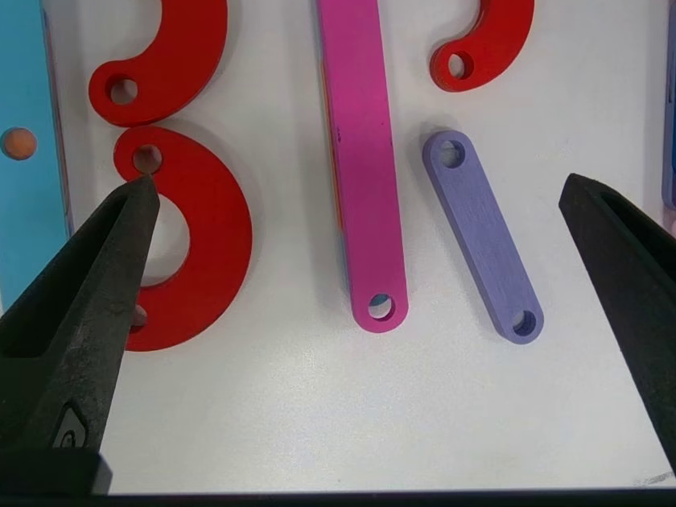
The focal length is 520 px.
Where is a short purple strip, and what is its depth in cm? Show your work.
Location: (480, 233)
Edges: (438, 132), (528, 343)
Span in pixels = √((528 - 438)² + (343 - 132)²) = 229 px
Real span ≈ 8.8 cm
Distance = focal length · real span / span in pixels = 520 · 8.8 / 229 = 20.0 cm
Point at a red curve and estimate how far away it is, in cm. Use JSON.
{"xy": [497, 0], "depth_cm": 18.6}
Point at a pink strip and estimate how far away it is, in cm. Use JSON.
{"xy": [361, 129], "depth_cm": 17.7}
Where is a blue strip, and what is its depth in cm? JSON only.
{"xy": [10, 129], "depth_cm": 14.9}
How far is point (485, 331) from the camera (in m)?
0.202
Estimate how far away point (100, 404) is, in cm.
8.6
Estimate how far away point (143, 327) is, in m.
0.165
